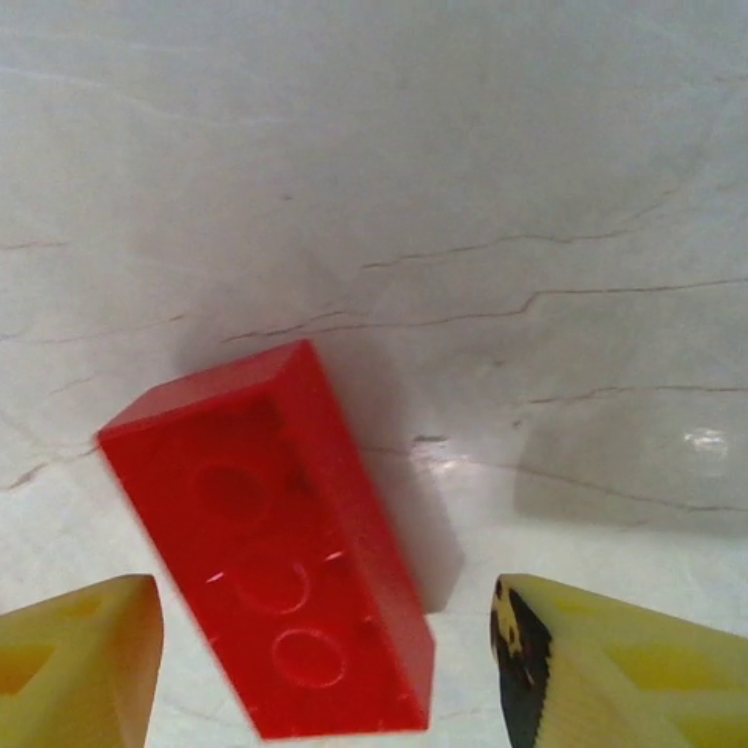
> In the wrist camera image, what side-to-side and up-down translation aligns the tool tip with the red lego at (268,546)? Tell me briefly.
Translate 1 cm to the left and 1 cm up.
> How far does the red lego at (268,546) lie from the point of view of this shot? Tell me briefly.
It's 9 cm away.
